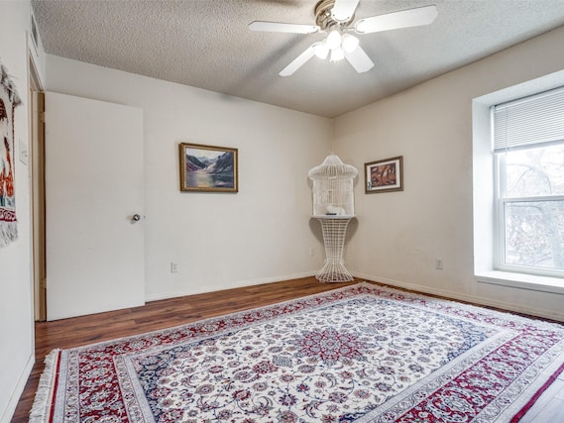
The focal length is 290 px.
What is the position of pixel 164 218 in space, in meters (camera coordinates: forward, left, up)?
(3.21, 1.33, -0.08)

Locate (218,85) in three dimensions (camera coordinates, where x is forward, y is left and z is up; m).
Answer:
(3.42, 0.76, 1.49)

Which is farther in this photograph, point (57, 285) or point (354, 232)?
point (354, 232)

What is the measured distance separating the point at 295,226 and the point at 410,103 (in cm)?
217

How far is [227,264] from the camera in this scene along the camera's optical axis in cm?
365

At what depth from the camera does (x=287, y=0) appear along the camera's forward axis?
206cm

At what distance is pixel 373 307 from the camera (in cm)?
284

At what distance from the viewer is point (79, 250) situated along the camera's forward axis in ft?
8.58

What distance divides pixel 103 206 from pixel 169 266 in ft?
3.10

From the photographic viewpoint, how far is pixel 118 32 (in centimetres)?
236

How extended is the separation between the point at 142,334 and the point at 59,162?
1.71m

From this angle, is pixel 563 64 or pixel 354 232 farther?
pixel 354 232

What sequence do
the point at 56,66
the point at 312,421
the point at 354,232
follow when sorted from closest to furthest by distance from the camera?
1. the point at 312,421
2. the point at 56,66
3. the point at 354,232

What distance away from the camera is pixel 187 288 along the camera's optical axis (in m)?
3.34

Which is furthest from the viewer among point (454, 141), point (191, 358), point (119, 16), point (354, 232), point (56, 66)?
point (354, 232)

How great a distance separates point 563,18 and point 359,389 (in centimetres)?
316

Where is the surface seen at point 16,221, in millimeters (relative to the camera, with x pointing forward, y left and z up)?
(1405, 1339, -50)

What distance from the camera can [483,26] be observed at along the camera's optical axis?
246 cm

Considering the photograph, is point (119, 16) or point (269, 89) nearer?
point (119, 16)

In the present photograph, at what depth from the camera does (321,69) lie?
309 cm

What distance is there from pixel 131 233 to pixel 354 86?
9.89 feet

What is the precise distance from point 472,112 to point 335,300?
2404mm

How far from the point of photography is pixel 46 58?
2.62 metres
